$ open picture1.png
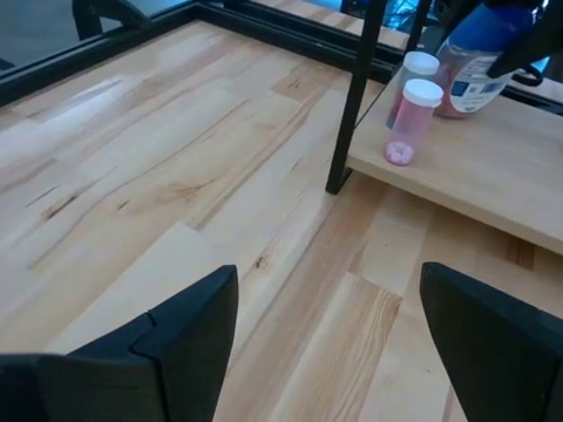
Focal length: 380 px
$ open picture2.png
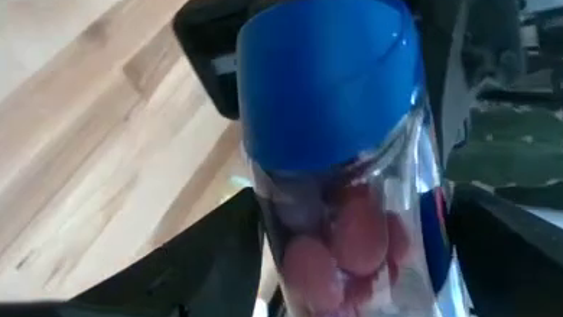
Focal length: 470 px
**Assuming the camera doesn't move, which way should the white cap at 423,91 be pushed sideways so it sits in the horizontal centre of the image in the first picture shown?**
Left

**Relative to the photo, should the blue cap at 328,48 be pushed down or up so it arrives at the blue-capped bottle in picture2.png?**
Down

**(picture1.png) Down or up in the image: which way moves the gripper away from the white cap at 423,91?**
Down

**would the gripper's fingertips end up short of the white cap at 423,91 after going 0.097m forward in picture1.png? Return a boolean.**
True

